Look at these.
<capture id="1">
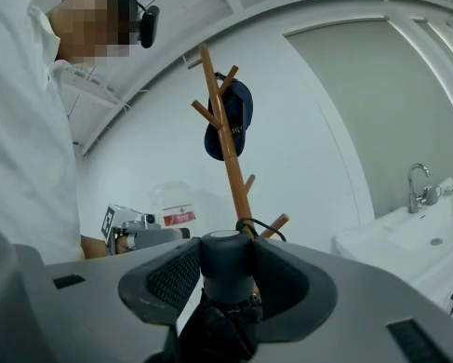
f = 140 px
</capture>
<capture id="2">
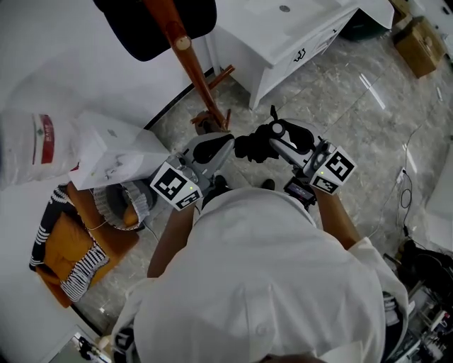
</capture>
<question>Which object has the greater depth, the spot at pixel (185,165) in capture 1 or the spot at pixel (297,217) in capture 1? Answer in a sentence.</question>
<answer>For the spot at pixel (185,165) in capture 1 versus the spot at pixel (297,217) in capture 1, the deeper object is the spot at pixel (185,165) in capture 1.</answer>
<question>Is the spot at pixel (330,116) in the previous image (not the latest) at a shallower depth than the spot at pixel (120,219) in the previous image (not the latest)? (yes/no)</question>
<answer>no</answer>
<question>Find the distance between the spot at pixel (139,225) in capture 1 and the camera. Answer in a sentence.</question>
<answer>The spot at pixel (139,225) in capture 1 is at a depth of 0.230m.</answer>
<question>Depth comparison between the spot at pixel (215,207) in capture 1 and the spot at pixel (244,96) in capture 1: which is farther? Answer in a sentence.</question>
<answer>Between the spot at pixel (215,207) in capture 1 and the spot at pixel (244,96) in capture 1, the one lying at greater depth is the spot at pixel (215,207) in capture 1.</answer>
